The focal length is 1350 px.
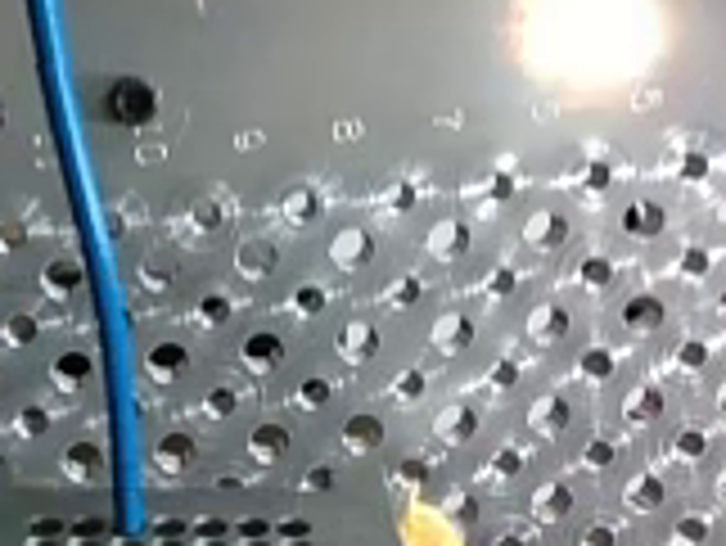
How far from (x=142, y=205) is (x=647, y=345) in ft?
0.365

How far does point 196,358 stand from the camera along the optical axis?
0.281 m

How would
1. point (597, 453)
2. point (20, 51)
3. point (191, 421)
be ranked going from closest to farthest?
point (20, 51)
point (191, 421)
point (597, 453)

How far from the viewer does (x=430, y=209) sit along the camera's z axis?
0.285 meters

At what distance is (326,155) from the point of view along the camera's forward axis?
0.914ft

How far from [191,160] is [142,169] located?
10mm

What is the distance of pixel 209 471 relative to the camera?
287 millimetres

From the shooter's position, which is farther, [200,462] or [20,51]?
[200,462]

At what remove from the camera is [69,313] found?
27.4 centimetres

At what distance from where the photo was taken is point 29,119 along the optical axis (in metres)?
0.265

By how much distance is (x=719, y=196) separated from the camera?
29.7cm

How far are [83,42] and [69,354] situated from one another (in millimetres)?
65

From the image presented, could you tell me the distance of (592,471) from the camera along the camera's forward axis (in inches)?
11.95

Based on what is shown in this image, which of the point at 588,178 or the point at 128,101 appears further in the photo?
the point at 588,178

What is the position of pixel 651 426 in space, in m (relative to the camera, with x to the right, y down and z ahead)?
(0.061, 0.033, 0.304)

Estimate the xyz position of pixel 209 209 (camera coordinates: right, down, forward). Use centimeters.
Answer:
(-3.1, -1.3, 27.8)

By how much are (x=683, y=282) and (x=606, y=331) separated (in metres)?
0.019

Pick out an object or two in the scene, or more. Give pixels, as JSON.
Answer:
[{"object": "blue cable", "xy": [74, 182]}]
